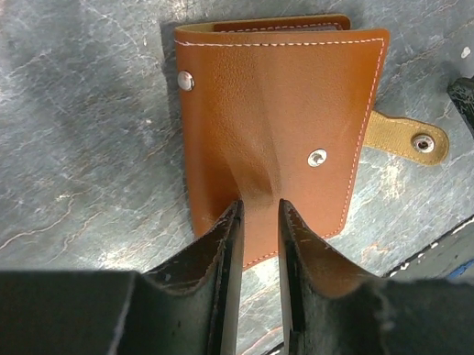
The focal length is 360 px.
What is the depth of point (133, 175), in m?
0.14
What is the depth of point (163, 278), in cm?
7.3
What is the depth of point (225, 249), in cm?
9.6
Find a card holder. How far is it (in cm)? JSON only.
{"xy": [276, 99], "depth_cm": 12.9}
